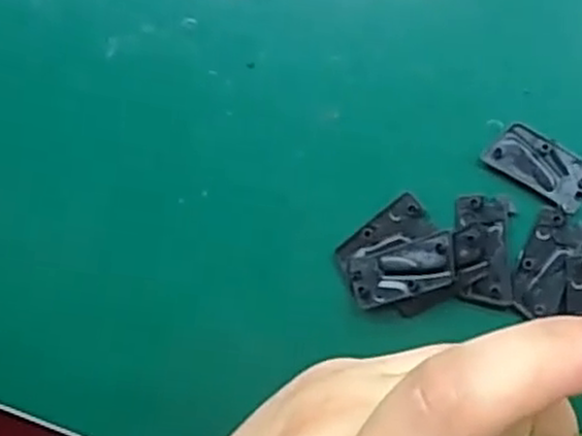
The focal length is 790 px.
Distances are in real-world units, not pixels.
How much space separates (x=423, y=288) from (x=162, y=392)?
94mm

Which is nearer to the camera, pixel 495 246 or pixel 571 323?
pixel 571 323

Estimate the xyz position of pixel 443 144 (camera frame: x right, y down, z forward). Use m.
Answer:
(0.049, -0.023, 0.248)

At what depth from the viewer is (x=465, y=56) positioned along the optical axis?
249 mm

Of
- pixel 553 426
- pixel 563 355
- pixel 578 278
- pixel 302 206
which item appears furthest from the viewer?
pixel 302 206

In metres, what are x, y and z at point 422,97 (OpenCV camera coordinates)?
(0.042, -0.039, 0.252)

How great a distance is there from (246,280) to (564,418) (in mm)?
125

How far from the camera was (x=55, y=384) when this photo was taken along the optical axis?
293mm

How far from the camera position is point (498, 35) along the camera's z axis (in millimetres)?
245

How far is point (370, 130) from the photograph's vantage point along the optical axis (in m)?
0.26

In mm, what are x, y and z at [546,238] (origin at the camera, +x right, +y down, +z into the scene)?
(78, 7, 235)

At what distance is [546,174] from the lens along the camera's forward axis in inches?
9.25

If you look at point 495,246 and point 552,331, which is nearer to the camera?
point 552,331

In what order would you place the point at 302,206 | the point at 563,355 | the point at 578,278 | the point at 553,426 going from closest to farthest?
the point at 563,355, the point at 553,426, the point at 578,278, the point at 302,206

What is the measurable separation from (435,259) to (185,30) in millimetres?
118

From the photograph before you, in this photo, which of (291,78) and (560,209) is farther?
(291,78)

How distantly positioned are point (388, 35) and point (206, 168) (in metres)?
0.07

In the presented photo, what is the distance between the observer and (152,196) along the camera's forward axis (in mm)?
286

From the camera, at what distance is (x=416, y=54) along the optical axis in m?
0.25

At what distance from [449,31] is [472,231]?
6.7cm

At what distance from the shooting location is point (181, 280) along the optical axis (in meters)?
0.28

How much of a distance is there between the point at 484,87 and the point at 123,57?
125 mm

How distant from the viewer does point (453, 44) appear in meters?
0.25
